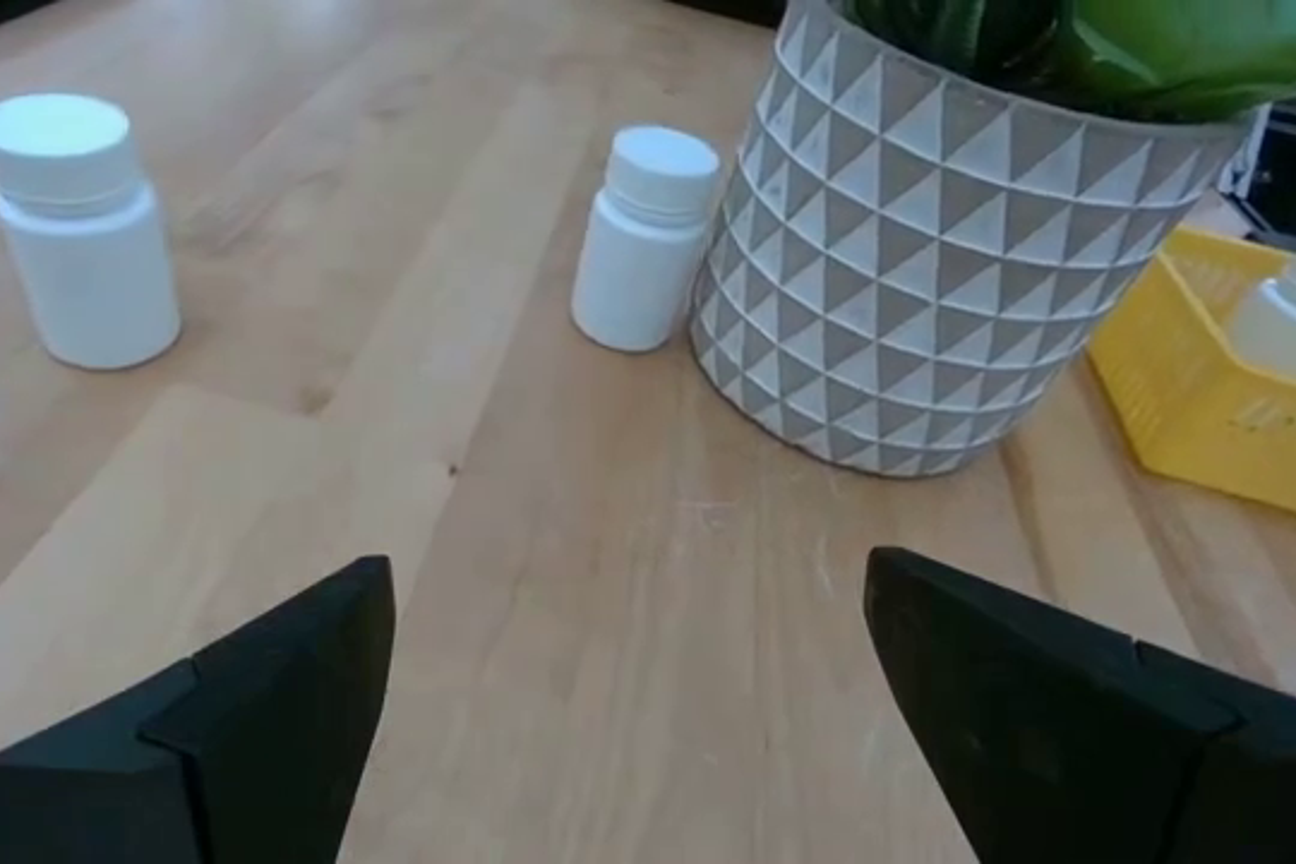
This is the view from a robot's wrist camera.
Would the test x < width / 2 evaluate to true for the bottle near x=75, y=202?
Yes.

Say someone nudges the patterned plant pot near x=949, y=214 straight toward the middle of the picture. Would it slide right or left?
Left.

